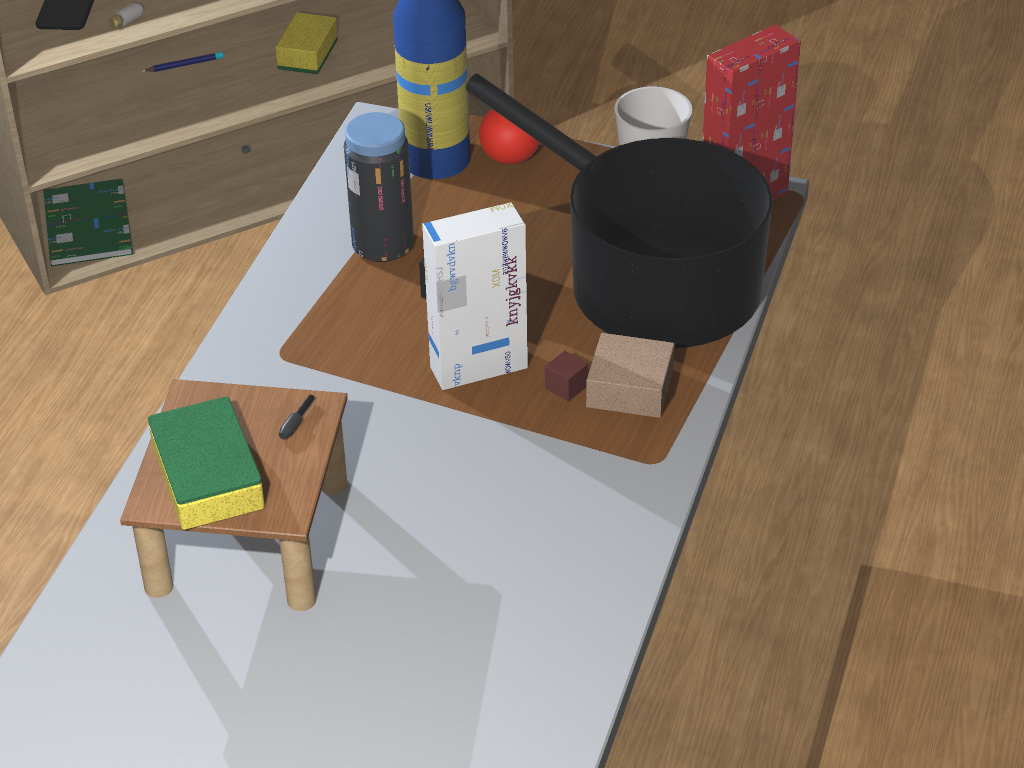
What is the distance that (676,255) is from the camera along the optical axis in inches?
88.85

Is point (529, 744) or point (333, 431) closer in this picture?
point (529, 744)

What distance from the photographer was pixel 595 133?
11.443ft

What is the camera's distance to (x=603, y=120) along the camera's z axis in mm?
3514

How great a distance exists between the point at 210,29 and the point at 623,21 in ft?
2.48

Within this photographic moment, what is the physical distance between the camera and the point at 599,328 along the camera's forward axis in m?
2.18

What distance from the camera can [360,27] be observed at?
11.068ft

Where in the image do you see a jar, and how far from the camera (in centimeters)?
(379,187), 219.1 centimeters

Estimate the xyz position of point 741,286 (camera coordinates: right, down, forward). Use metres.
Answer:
(0.226, -0.096, 2.134)

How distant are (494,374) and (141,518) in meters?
0.43

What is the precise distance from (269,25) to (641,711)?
134.1 centimetres

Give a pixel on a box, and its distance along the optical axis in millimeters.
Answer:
(476, 295), 2049 millimeters

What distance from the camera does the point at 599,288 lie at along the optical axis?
2.14 meters

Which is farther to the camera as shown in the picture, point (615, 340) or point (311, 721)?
point (615, 340)

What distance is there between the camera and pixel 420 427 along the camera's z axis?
2076 millimetres

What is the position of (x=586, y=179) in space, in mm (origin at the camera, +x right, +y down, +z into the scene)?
(76, -208, 2197)

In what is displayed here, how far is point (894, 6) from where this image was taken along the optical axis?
3.75 meters

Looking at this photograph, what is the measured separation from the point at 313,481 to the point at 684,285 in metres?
0.44

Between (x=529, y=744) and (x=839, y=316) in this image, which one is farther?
(x=839, y=316)
